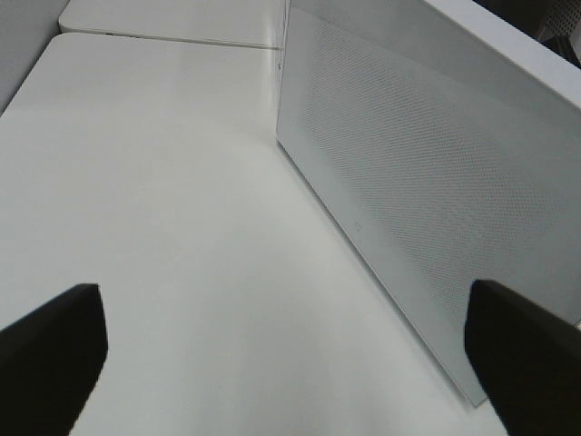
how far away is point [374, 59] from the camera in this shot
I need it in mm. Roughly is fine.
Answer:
Its depth is about 322 mm.
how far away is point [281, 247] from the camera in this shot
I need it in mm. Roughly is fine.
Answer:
Its depth is about 432 mm.
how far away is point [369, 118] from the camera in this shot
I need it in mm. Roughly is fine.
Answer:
Its depth is about 348 mm.
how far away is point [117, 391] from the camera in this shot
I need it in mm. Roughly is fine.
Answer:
Its depth is about 334 mm.
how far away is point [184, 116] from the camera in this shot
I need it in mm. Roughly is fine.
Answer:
Its depth is about 553 mm.
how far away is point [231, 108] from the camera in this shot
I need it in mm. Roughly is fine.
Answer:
Its depth is about 570 mm.
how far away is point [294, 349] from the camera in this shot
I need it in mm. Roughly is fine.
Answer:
Point [294, 349] sits about 365 mm away.
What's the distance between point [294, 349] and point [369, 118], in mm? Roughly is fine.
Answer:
Approximately 194 mm.
